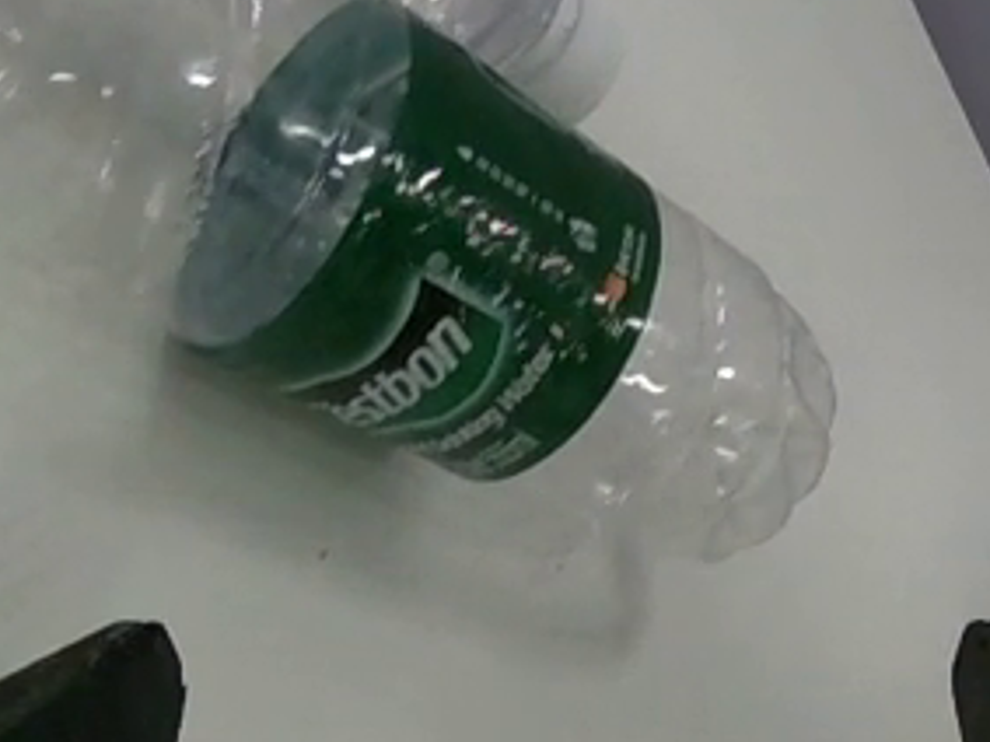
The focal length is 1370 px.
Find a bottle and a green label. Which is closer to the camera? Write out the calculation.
Bottle: pixel (120, 57), depth ≈ 18.4 cm
Green label: pixel (470, 320), depth ≈ 20.7 cm
Depths: 18.4 < 20.7
Closer to the camera: bottle
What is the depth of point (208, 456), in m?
0.23
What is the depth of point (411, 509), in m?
0.26
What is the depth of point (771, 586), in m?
0.34
